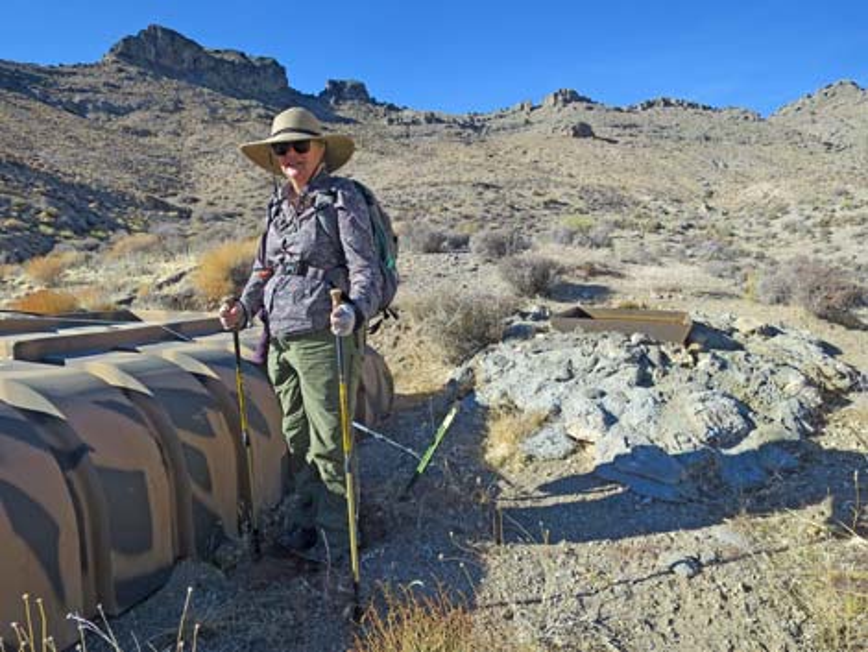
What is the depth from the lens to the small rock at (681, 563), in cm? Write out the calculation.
Edges: (664, 562), (701, 569)
Physical span parallel to the image plane ~ 18.6 cm
Span in the image = sqrt((701 - 664)**2 + (569 - 562)**2) = 38 px
Focal length ~ 690 px
Distance from the camera = focal length * physical span / span in the image = 690 * 18.6 / 38 = 337.7 cm
